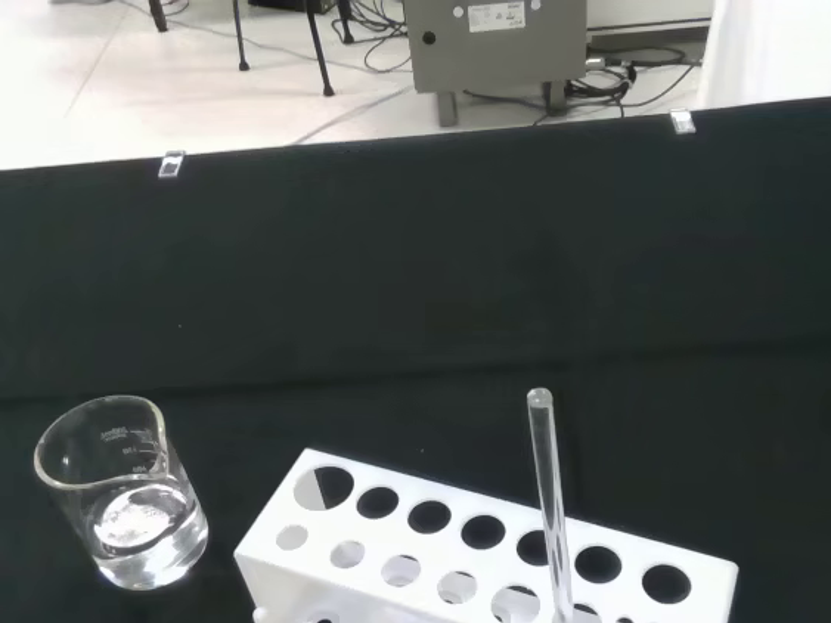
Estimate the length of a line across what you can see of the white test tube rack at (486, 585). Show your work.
Physical size ≈ 23.5 cm
Edges: (244, 578), (735, 578)
Apparent size = 735 - 244 = 491 px
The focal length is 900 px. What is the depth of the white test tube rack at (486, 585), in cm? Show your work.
Depth = focal length * physical size / apparent size = 900 * 23.5 / 491 = 43.1 cm
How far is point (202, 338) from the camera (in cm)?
69.1
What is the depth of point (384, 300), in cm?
71.1
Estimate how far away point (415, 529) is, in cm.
47.4
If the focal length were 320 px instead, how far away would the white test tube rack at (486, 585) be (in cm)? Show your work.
Depth = focal length * physical size / apparent size = 320 * 23.5 / 491 = 15.3 cm
